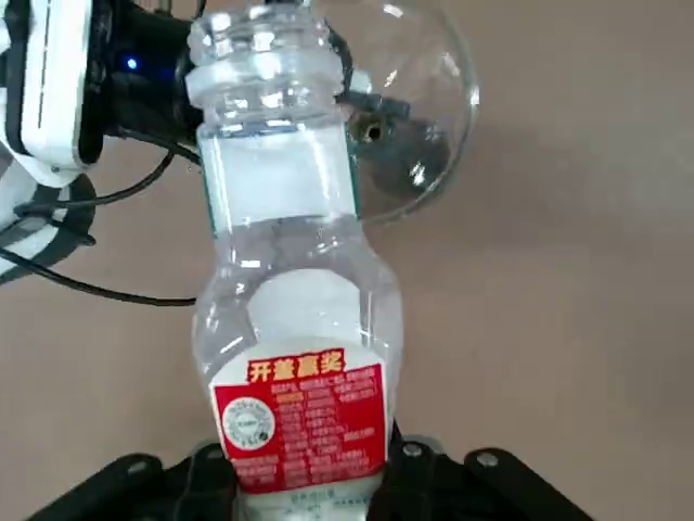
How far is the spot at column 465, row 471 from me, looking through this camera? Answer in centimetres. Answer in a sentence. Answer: The spot at column 465, row 471 appears at a camera distance of 9.6 cm.
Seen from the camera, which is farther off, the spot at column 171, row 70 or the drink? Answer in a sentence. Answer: From the camera's viewpoint, the farther of the spot at column 171, row 70 and the drink is the spot at column 171, row 70.
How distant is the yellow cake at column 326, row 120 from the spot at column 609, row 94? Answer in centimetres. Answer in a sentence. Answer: I can't find the yellow cake in this picture.
